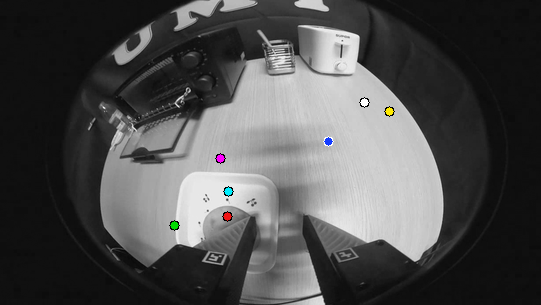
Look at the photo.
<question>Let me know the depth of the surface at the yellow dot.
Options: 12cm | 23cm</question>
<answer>23cm</answer>
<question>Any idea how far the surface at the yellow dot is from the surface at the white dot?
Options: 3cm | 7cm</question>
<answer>7cm</answer>
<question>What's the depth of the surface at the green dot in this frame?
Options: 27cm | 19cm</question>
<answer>19cm</answer>
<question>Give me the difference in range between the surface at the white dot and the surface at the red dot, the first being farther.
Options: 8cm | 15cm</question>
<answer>8cm</answer>
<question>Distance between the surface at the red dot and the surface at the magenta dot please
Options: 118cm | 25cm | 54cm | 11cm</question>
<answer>11cm</answer>
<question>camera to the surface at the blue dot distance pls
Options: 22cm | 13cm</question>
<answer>22cm</answer>
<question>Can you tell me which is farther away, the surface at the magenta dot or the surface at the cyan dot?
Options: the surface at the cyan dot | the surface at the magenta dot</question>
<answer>the surface at the magenta dot</answer>
